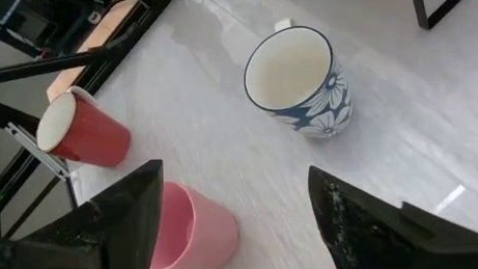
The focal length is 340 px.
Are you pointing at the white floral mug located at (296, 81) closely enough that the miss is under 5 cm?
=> no
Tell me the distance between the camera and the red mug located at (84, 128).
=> approximately 48.1 cm
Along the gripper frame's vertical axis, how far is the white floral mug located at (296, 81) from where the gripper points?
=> 2.1 cm down
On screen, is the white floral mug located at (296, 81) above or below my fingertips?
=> above
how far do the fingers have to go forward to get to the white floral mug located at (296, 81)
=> approximately 19.1 cm
